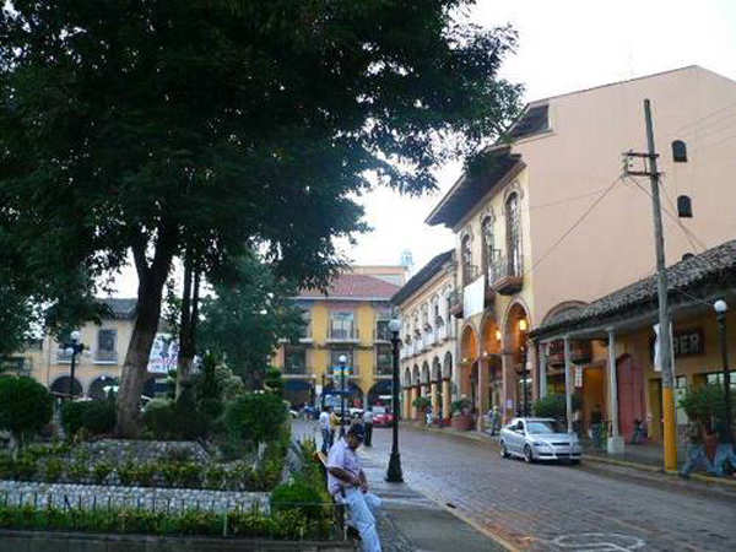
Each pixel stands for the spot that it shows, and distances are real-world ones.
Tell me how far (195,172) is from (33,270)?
564 cm

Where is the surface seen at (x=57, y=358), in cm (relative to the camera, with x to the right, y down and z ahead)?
(-2427, 646, 6456)

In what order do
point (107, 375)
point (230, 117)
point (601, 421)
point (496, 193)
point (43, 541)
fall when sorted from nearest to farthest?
point (43, 541)
point (230, 117)
point (601, 421)
point (496, 193)
point (107, 375)

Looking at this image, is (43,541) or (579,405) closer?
(43,541)

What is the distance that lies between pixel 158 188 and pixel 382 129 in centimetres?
398

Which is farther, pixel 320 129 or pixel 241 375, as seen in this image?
pixel 241 375

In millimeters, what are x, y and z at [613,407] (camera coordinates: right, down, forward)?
(8331, 4467, 28016)

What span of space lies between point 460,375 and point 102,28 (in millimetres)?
40007

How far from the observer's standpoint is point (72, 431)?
1505cm

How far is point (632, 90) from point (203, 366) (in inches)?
894

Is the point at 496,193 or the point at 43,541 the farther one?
the point at 496,193

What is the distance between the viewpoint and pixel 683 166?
34906 millimetres

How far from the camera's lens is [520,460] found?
26344 millimetres

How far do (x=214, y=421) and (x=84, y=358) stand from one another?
50.1m

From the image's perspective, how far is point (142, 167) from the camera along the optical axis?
10445 mm

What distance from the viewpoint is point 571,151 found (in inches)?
1411

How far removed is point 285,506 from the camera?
9500mm

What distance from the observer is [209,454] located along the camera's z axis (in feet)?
47.7

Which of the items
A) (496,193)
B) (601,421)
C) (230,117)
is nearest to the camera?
(230,117)

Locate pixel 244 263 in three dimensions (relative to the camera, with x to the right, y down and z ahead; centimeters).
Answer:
(-556, -58, 3728)

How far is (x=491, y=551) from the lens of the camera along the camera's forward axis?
33.7 ft

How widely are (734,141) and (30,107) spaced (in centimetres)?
3222

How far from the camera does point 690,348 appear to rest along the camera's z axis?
27.2 metres
